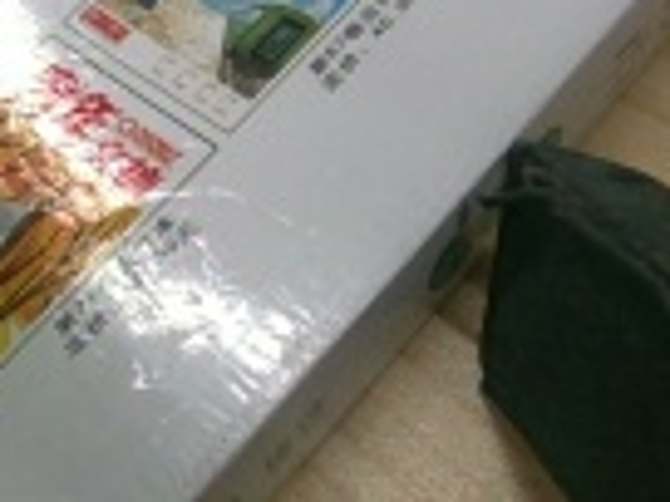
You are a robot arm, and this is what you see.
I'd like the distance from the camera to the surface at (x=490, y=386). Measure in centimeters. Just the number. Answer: 10.7
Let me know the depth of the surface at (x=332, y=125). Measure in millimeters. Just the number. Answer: 95
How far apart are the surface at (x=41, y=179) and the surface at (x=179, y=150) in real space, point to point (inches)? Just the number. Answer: 0.5
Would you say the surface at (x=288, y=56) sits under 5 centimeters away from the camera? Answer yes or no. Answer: no
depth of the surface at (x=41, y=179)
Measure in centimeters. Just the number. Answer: 9.6
